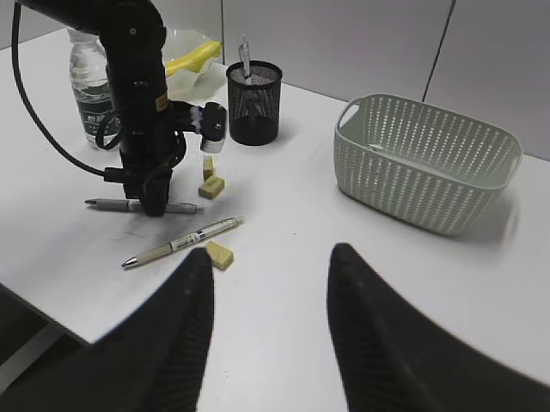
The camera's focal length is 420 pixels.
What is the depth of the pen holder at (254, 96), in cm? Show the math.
Physical span ≈ 12.6 cm
Edge pixels: (254, 60), (254, 145)
Apparent span = 145 - 60 = 85 px
Depth = focal length × physical span / apparent span = 420 × 12.6 / 85 = 62.3 cm
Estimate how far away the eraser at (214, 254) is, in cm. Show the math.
Physical span ≈ 3.0 cm
Edge pixels: (206, 249), (230, 263)
Apparent span = √((230 - 206)² + (263 - 249)²) = 28 px
Depth = focal length × physical span / apparent span = 420 × 3.0 / 28 = 45.0 cm
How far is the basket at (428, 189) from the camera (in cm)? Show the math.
Physical span ≈ 18.8 cm
Edge pixels: (335, 134), (501, 192)
Apparent span = √((501 - 335)² + (192 - 134)²) = 176 px
Depth = focal length × physical span / apparent span = 420 × 18.8 / 176 = 44.9 cm
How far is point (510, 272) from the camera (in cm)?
47.0
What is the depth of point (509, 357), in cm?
39.2
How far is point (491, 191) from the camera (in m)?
0.44
